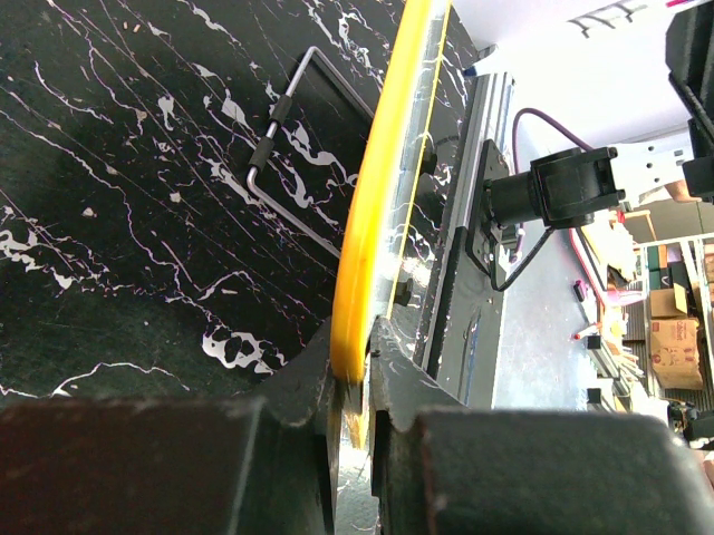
The camera sees the spot at pixel 656,307 at a depth of 138.1 inches.
The image puts the spot at pixel 193,89 at a depth of 10.8 inches.
A string stretched from the spot at pixel 443,278 to the spot at pixel 153,118 would measure 12.8 inches.
A string stretched from the spot at pixel 193,89 to the spot at pixel 8,317 would measure 6.6 inches.
Seen from the camera, the spot at pixel 580,135 lies at a depth of 33.4 inches.
From where the picture was taken, the spot at pixel 153,118 is about 10.0 inches away.
Relative to the camera, the spot at pixel 8,317 sits at a depth of 7.5 inches.
The distance from the camera to the spot at pixel 133,231 is 9.2 inches.
